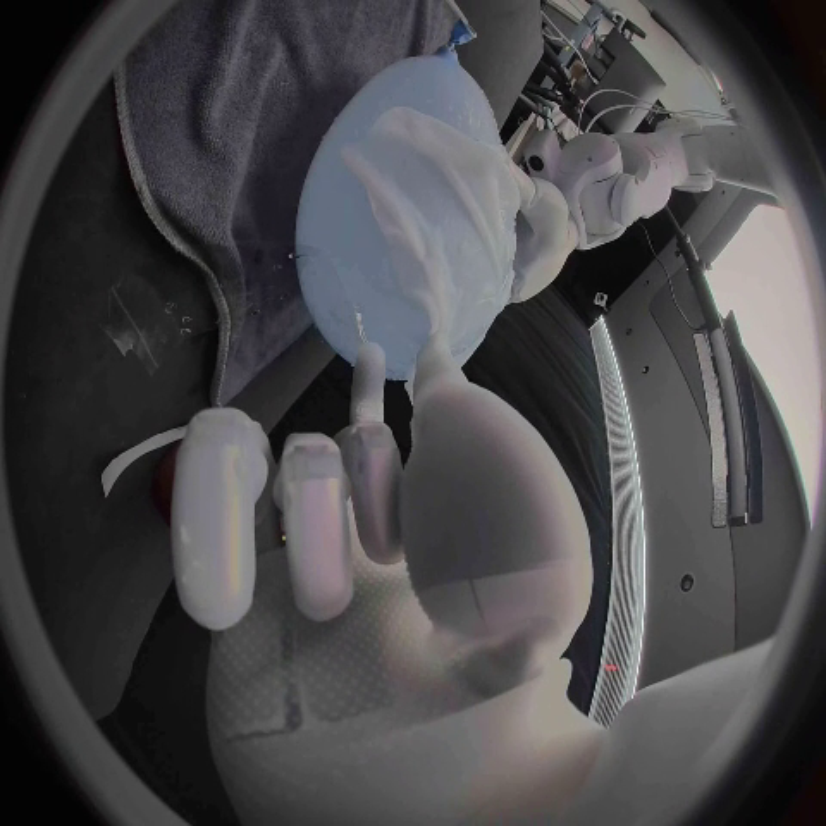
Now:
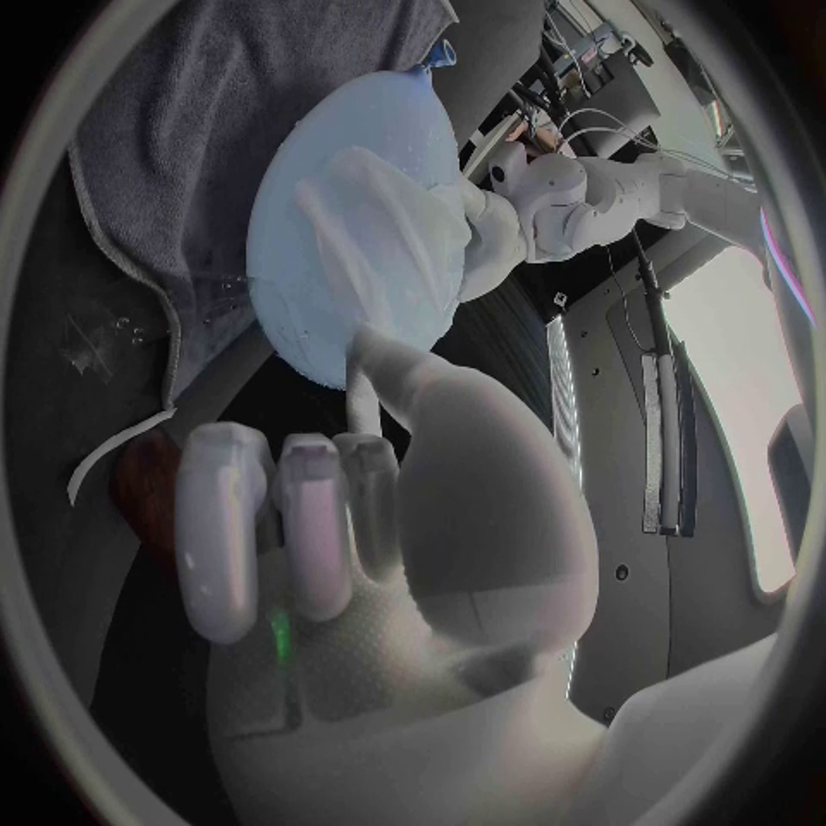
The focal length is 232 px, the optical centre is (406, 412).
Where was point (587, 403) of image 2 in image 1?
[640, 405]
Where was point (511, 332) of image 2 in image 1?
[556, 342]
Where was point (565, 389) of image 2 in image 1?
[615, 394]
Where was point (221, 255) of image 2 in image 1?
[270, 255]
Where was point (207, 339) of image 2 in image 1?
[258, 345]
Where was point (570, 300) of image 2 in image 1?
[611, 298]
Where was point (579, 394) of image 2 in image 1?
[630, 398]
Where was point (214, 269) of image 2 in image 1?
[263, 268]
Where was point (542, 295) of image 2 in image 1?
[583, 300]
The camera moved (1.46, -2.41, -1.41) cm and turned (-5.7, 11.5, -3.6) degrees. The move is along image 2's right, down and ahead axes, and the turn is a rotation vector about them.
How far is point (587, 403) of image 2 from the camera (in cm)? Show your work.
Match in image 1: (640, 405)
Lens distortion: too large to triangulate
Depth by eye ≈ 155.6 cm
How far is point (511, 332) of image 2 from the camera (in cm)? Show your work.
Match in image 1: (556, 342)
Lens distortion: too large to triangulate
Depth by eye ≈ 176.3 cm
